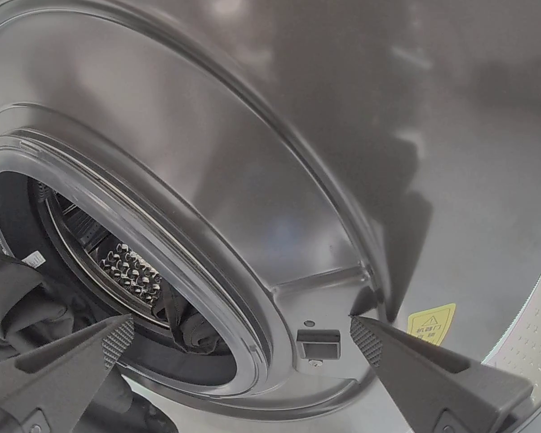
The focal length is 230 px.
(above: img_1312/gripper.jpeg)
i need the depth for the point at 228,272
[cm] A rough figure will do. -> 10
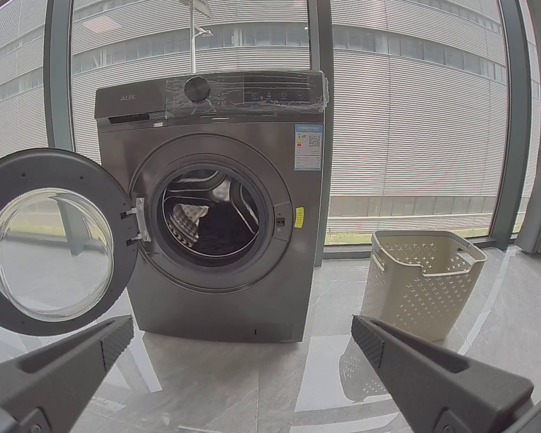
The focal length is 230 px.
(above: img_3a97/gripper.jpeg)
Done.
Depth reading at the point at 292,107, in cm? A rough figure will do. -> 50
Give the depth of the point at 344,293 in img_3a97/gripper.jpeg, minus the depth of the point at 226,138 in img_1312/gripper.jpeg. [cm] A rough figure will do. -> 98
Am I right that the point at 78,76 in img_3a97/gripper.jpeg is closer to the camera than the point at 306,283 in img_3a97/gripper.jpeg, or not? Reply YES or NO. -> NO
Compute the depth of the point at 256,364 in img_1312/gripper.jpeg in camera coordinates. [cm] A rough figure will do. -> 14
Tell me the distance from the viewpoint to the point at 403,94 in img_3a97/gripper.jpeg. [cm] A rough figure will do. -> 105
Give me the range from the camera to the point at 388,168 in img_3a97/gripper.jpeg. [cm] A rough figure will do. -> 120
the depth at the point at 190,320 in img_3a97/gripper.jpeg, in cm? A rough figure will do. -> 71
